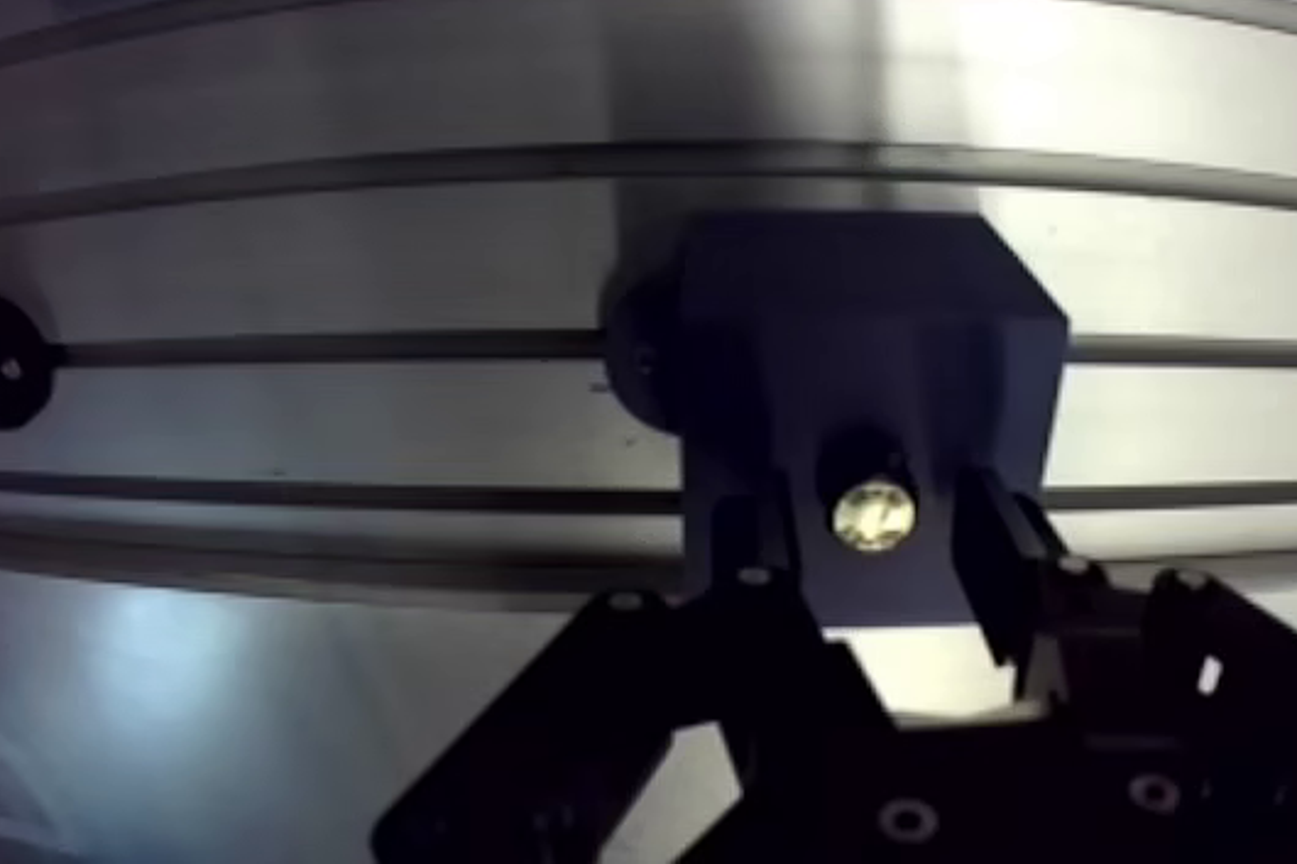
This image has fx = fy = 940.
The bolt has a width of 16 millimeters.
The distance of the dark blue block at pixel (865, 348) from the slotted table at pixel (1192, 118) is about 125 millimeters.
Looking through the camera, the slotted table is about 213 millimeters away.
